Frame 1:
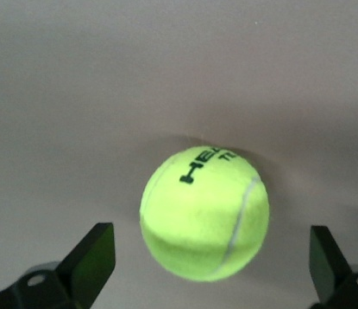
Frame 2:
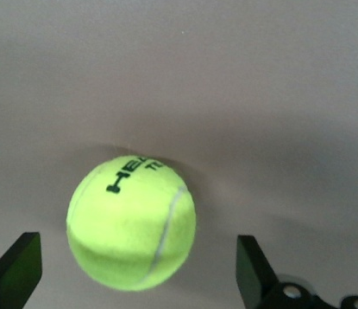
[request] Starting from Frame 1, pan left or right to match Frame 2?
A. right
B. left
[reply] A
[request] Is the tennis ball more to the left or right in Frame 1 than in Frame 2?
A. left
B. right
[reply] B
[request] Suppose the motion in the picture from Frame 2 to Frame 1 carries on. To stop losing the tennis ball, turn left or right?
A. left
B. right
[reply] B
